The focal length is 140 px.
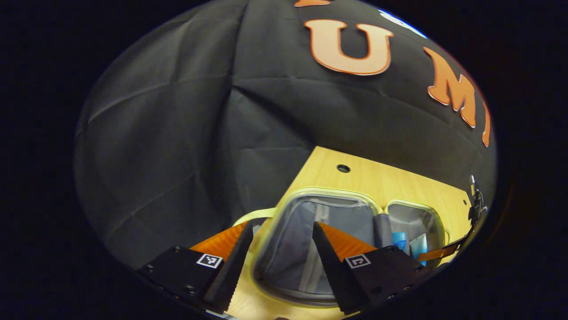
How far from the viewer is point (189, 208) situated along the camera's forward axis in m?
0.559

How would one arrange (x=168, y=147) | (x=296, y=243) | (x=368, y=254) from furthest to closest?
(x=168, y=147) → (x=296, y=243) → (x=368, y=254)

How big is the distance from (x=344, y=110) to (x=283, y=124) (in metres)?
0.296

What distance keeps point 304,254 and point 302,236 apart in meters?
0.045

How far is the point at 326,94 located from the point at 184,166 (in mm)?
687

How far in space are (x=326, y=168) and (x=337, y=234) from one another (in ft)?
1.451

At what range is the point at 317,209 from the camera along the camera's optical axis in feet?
1.019

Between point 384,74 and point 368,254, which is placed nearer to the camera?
point 368,254

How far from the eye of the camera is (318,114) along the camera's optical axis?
1.861 feet

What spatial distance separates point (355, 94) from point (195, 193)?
858 mm

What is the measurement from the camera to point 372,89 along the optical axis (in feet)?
1.278

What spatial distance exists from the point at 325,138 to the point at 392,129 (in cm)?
31.3

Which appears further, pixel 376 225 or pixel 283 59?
pixel 283 59

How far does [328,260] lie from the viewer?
7.4 cm

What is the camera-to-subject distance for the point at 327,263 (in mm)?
72

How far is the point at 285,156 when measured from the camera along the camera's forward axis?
2.400 ft

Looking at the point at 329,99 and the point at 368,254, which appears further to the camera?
the point at 329,99

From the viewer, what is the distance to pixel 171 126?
0.413 metres

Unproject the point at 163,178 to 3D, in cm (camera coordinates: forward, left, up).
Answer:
(42.4, 49.4, -7.7)

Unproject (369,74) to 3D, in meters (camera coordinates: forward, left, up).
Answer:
(0.349, -0.315, 0.366)

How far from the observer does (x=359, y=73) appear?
1.208 feet

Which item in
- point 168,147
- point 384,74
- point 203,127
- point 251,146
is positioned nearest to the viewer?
point 384,74

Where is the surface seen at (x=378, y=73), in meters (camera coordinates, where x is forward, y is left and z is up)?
(0.328, -0.344, 0.368)
